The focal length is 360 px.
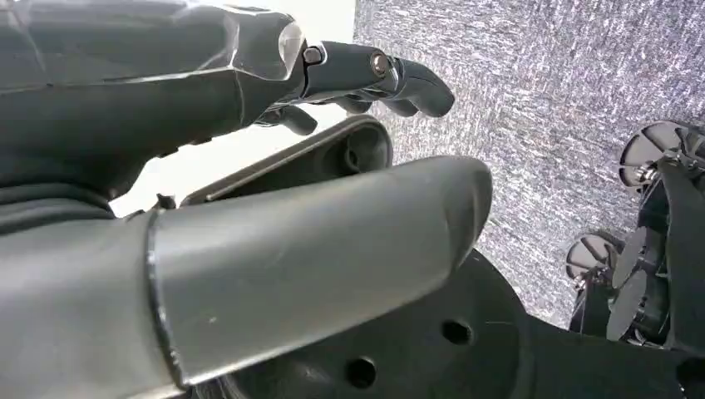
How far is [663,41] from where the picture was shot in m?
0.42

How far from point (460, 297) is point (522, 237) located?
59.8cm

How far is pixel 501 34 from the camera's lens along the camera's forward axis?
0.59m

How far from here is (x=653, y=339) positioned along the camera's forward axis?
0.21m

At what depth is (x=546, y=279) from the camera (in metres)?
0.62

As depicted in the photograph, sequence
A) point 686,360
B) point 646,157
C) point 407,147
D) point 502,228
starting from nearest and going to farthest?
point 686,360 → point 646,157 → point 502,228 → point 407,147

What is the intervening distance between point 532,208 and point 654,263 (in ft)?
1.26

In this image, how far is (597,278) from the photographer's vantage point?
18.90 inches

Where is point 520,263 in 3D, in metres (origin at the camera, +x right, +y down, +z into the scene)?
(0.301, 0.117, 0.663)

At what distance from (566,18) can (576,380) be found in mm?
531

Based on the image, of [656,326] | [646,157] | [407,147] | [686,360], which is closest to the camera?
[686,360]

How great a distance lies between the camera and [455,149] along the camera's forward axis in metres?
0.74

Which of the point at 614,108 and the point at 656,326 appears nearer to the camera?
the point at 656,326

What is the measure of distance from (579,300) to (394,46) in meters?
0.65

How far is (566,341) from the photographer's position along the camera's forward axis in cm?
15.4

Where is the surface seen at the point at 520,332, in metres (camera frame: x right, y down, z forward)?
(0.048, 0.039, 0.106)

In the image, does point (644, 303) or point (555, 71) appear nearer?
point (644, 303)

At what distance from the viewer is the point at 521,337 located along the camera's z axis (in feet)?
0.34

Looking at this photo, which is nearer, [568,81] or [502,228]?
[568,81]

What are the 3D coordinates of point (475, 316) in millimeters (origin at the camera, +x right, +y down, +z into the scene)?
(35, 34, 105)

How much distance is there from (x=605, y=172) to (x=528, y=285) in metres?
0.26

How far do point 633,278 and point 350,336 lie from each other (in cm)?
24.7

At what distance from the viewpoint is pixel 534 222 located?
61.7 centimetres
